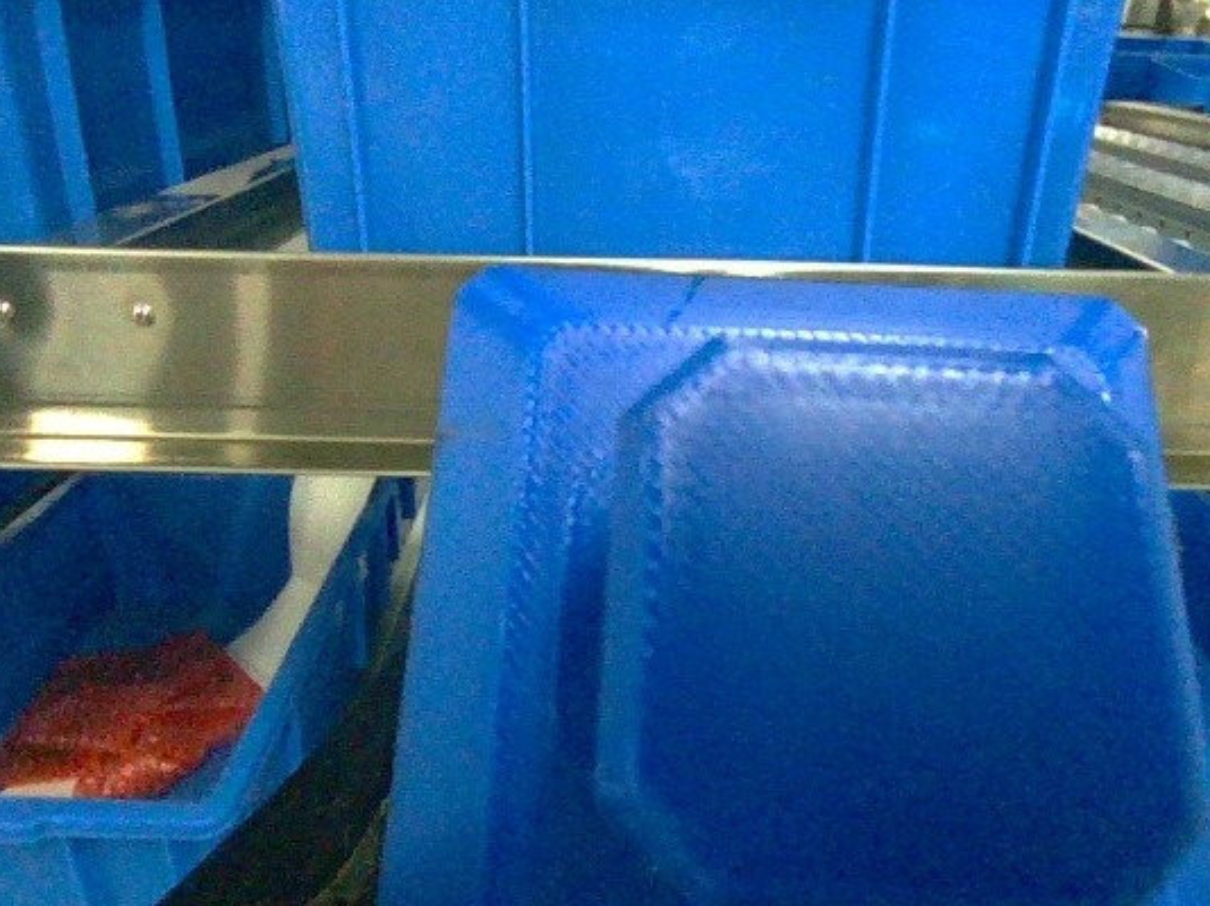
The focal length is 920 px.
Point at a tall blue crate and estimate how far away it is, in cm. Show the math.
Location: (669, 71)
Edges: (280, 32), (1114, 49)
Size in the image = sqrt((1114 - 280)^2 + (49 - 32)^2) = 834 px
True size: about 31.2 cm
Depth = focal length * true size / size in the image = 920 * 31.2 / 834 = 34.4 cm
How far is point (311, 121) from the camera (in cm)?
35.1
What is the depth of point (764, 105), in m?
0.348
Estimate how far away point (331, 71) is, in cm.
34.3
